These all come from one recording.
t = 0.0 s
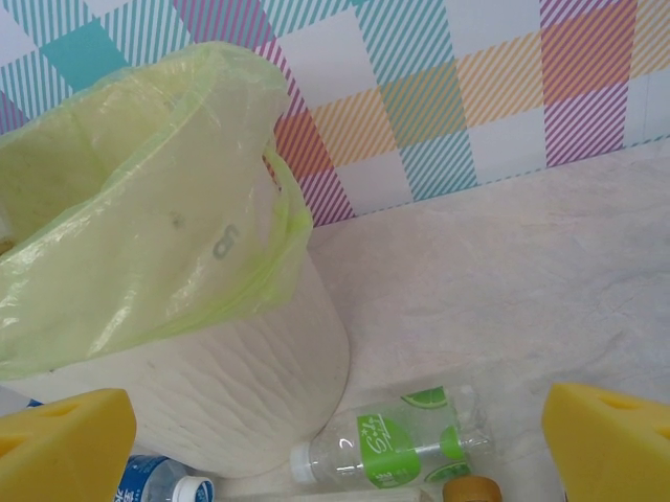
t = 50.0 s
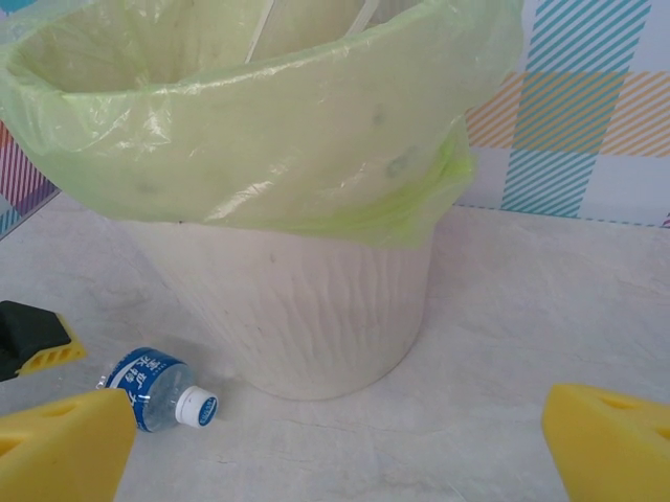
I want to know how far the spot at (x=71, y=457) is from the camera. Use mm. 73 millimetres.
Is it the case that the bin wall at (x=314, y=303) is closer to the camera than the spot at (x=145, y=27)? Yes.
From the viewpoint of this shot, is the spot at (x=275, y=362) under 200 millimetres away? No.
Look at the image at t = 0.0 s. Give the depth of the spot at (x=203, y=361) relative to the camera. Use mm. 255 millimetres.
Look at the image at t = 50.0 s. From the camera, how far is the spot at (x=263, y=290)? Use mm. 241 millimetres.
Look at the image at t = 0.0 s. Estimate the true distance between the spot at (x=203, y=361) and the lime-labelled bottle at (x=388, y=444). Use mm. 149 millimetres.
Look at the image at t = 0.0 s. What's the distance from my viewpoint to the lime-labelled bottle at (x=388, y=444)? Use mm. 300 millimetres.
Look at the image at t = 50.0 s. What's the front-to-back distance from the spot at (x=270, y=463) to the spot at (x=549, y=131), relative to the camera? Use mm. 101 millimetres.
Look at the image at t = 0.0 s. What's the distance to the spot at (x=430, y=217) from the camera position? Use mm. 533 millimetres.
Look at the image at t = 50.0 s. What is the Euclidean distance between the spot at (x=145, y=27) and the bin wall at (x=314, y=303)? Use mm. 245 millimetres.
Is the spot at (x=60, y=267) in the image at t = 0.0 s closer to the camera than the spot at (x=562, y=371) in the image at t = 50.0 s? Yes.
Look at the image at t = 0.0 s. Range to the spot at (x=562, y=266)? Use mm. 413 millimetres.
